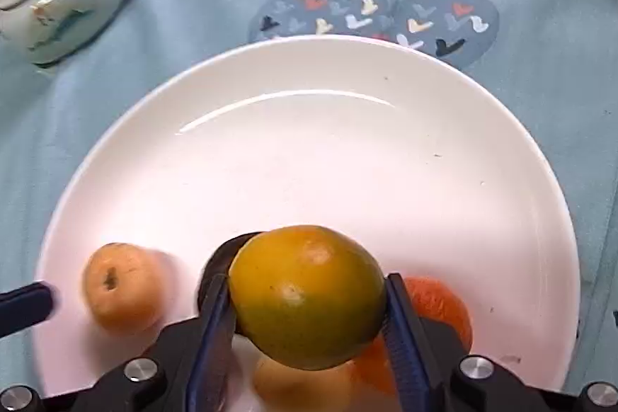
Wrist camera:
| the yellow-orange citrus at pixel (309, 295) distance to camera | 10 centimeters |
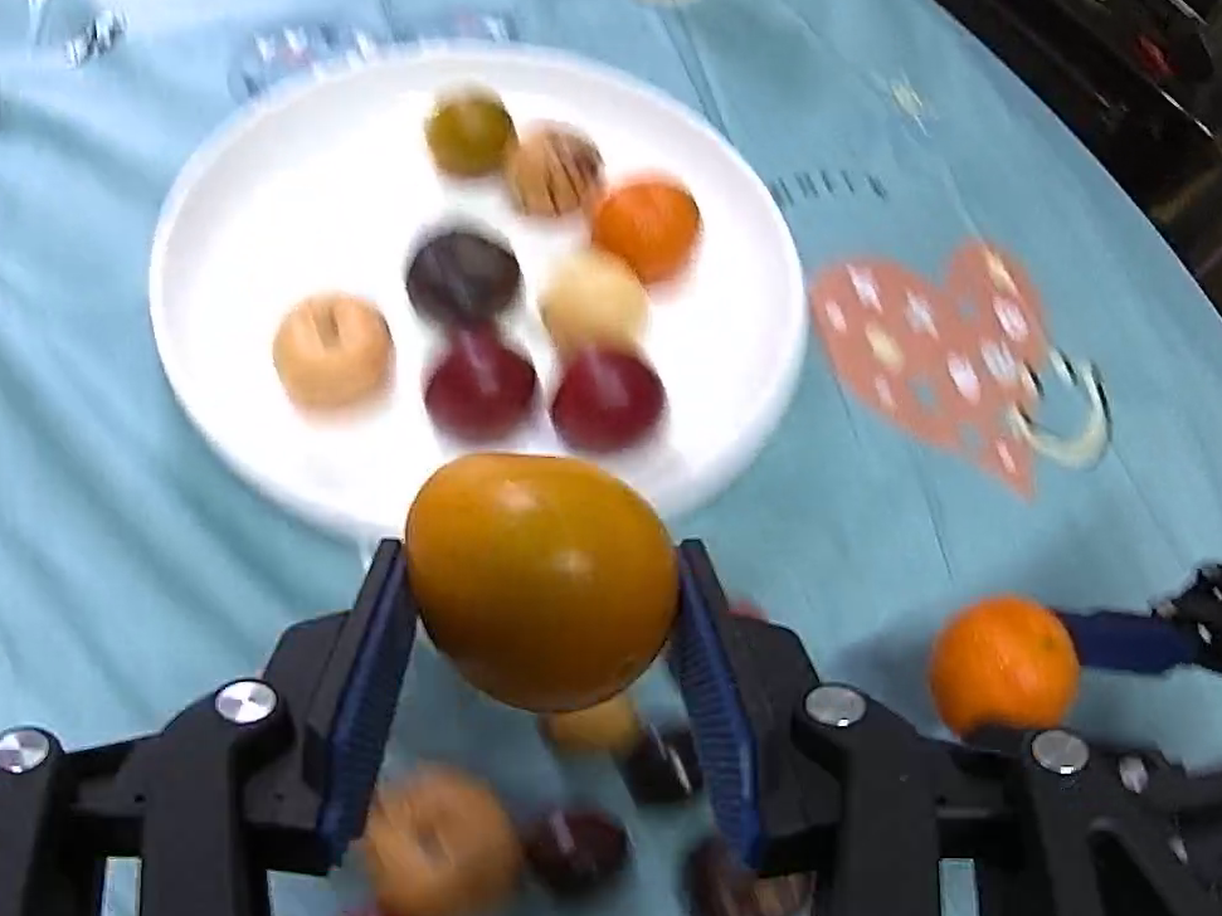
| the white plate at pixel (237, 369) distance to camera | 26 centimeters |
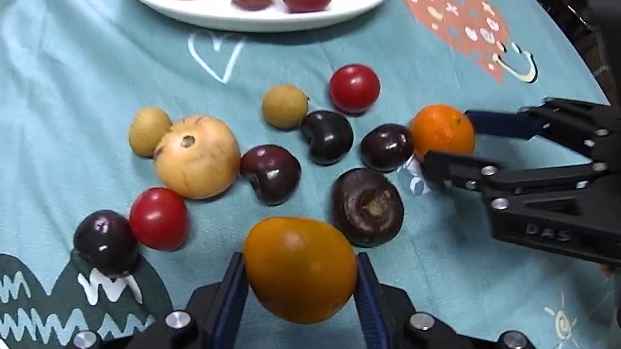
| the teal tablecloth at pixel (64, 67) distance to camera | 18 centimeters |
